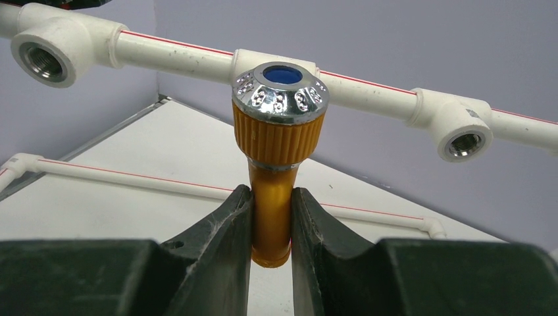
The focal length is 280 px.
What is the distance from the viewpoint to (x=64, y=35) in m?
0.18

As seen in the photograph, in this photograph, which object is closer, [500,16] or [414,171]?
[500,16]

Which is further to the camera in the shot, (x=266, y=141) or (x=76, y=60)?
(x=76, y=60)

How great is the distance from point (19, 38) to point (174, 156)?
0.51 metres

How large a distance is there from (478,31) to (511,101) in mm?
149

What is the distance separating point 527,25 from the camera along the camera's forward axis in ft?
1.53

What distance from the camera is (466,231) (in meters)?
0.68

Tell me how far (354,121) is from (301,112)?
0.61 m

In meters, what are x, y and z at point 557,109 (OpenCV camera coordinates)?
(0.509, -0.085, 0.511)

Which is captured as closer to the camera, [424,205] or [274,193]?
[274,193]

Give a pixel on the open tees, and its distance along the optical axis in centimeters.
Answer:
[49, 54], 18.5 centimeters

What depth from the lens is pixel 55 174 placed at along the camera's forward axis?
0.56 meters

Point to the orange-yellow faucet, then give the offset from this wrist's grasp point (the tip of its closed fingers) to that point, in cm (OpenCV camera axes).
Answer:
(279, 135), offset (0.4, -2.6, -4.9)

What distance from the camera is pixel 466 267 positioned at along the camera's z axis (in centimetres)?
3.2

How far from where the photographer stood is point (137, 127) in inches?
28.32

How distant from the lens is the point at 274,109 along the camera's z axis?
3.81 inches

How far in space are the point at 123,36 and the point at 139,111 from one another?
0.69 meters

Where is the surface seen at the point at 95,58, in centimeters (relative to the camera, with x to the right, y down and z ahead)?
(-13.0, -7.0, 20.1)

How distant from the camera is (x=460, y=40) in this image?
51.0cm
